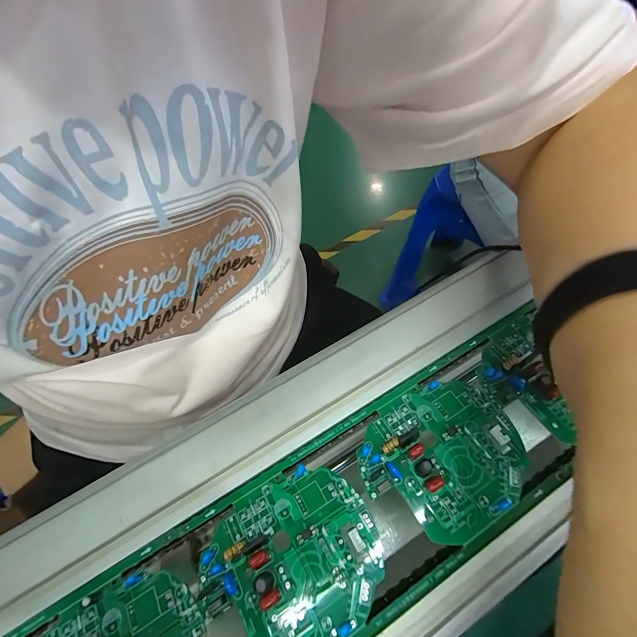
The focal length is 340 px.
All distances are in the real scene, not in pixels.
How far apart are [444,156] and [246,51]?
0.126 meters

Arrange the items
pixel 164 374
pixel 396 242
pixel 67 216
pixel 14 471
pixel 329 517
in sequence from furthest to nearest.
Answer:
pixel 396 242
pixel 14 471
pixel 164 374
pixel 329 517
pixel 67 216

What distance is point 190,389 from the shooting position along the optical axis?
0.285 metres

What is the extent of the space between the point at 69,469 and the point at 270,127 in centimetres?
101.7

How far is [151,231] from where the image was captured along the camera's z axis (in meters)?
0.187

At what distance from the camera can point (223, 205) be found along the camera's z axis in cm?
20.8

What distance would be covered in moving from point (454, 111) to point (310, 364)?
0.570ft

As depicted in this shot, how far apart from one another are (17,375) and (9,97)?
162mm

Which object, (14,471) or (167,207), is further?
(14,471)

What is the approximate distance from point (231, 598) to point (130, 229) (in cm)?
20.6

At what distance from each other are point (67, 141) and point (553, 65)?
0.226 metres

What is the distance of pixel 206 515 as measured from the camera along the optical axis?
203 mm

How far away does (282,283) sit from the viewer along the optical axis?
0.256m

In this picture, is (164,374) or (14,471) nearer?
(164,374)

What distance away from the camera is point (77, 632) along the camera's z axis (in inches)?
7.05

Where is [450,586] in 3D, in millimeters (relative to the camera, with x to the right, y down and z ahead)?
(70, 142, 181)

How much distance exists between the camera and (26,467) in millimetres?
828

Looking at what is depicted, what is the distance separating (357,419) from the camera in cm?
22.4

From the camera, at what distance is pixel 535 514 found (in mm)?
188

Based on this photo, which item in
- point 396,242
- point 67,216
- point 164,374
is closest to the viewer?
point 67,216

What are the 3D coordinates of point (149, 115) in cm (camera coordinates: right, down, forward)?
(-7.7, -9.2, 15.5)

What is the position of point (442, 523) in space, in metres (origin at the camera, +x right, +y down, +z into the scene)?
(0.069, 0.114, 0.190)

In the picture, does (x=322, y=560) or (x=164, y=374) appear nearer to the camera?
(x=322, y=560)
